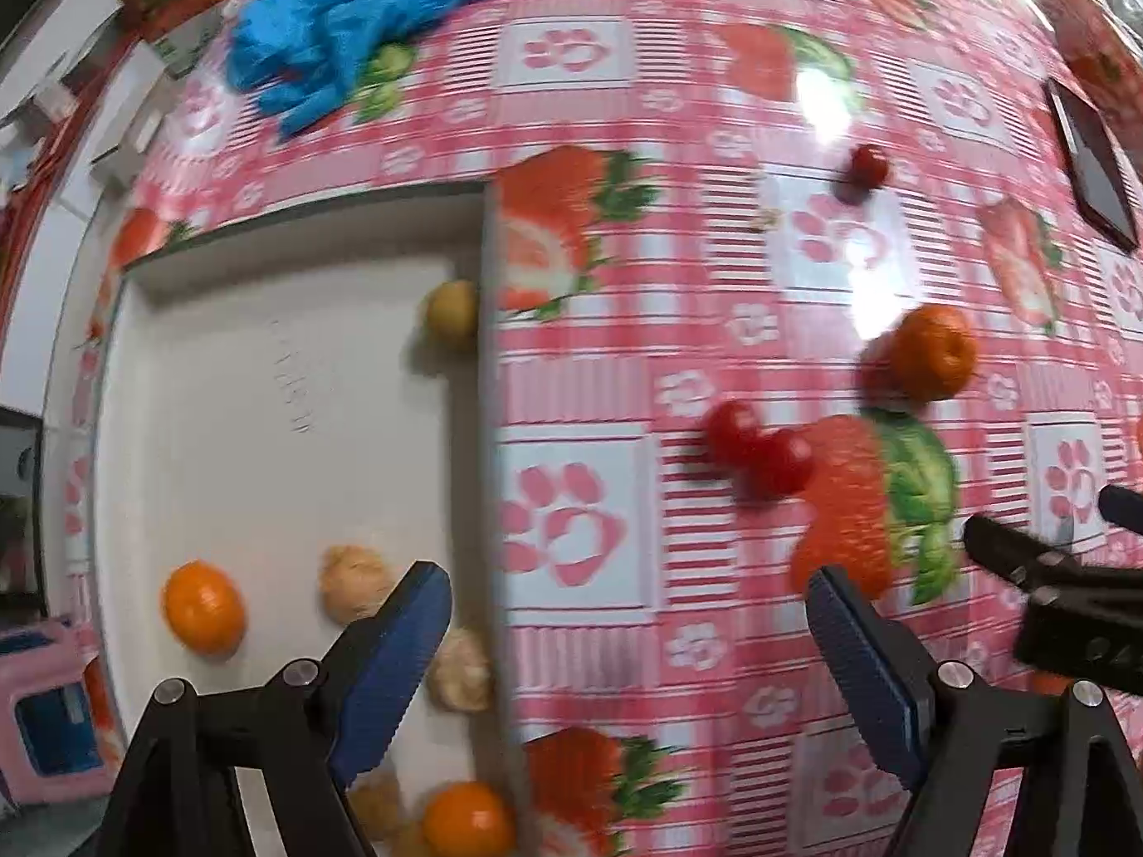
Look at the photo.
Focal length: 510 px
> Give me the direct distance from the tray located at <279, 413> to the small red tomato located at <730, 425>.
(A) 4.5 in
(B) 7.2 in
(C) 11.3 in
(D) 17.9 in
(B)
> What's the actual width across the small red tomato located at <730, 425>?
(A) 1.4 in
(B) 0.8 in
(B)
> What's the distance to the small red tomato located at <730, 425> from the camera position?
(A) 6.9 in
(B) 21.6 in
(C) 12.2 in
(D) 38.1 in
(A)
